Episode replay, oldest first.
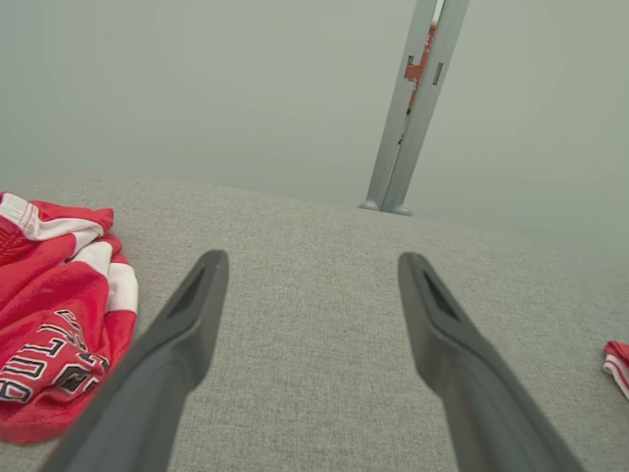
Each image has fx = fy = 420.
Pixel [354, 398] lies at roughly 230 mm from the camera.
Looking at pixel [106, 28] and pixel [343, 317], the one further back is pixel [106, 28].
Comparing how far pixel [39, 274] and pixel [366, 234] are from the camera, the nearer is pixel [39, 274].
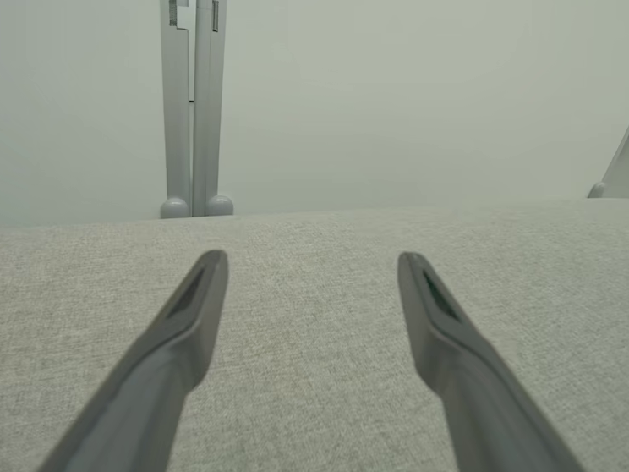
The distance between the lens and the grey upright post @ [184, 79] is 525 mm.
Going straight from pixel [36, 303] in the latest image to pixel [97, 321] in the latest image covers 34 mm.
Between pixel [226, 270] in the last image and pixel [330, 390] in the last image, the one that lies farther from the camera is pixel [330, 390] in the last image.
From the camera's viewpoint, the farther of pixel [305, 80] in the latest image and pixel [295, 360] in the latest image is pixel [305, 80] in the latest image.
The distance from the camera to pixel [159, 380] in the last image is 69 mm.
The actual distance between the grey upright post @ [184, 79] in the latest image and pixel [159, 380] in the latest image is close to 528 mm.
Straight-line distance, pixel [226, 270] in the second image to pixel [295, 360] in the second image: 88 mm.
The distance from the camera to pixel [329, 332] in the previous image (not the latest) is 269 mm.
